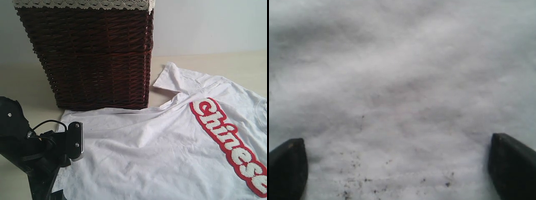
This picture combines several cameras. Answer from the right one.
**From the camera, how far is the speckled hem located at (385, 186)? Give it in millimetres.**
It's about 126 mm away.

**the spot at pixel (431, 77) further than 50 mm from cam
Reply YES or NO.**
YES

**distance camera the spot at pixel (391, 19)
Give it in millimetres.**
Maybe 116 mm.

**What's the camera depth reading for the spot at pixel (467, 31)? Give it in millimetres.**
The depth is 118 mm.

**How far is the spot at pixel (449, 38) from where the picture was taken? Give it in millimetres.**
It's about 118 mm away.

